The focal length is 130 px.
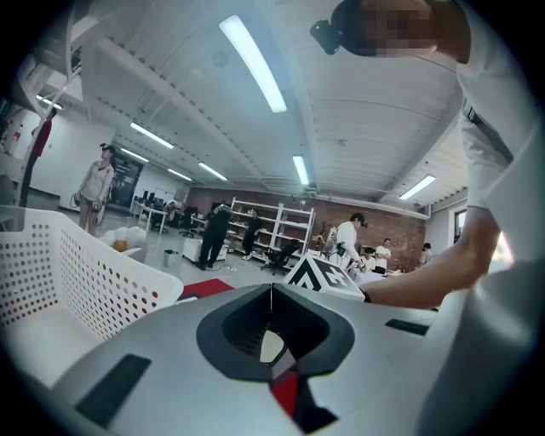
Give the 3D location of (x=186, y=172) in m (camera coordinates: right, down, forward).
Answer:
(-3.587, -2.070, 4.746)

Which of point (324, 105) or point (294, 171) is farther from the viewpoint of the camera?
point (294, 171)

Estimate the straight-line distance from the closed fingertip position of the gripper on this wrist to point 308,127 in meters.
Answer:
2.316

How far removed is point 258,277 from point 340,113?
3517 mm

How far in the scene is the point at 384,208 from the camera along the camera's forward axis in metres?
3.317

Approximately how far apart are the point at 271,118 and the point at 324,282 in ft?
8.687

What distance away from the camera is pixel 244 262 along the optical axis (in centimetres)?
366.0

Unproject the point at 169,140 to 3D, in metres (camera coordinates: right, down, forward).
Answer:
(-3.161, -2.511, 2.984)

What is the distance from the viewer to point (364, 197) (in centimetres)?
380.1

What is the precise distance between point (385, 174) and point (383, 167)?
30.3 centimetres

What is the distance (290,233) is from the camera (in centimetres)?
451.0

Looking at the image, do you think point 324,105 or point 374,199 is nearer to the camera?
point 324,105

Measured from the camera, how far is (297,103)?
5.014 ft

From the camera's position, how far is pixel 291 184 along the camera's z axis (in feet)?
14.248

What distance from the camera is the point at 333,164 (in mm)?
2819

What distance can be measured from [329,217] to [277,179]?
2.208 m

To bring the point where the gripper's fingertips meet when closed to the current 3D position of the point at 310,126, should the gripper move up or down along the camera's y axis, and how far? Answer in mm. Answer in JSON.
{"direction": "up", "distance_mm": 1537}

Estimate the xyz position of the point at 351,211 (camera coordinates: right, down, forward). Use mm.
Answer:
(2676, -308, 3895)

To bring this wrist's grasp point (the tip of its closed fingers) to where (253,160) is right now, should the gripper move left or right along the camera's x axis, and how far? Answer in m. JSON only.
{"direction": "left", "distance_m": 0.537}

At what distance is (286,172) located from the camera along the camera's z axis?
3.892 meters

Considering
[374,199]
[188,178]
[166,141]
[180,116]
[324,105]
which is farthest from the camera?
[188,178]

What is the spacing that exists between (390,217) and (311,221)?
271.3 centimetres

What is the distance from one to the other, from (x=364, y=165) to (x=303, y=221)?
2.581m

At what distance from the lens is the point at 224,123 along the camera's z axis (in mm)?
2266

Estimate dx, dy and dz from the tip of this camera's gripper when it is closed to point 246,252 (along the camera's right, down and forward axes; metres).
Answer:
(-0.811, 0.986, 4.003)

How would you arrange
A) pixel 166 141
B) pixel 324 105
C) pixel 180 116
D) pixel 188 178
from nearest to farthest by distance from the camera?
1. pixel 324 105
2. pixel 180 116
3. pixel 166 141
4. pixel 188 178

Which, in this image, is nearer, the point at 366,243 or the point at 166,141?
the point at 166,141
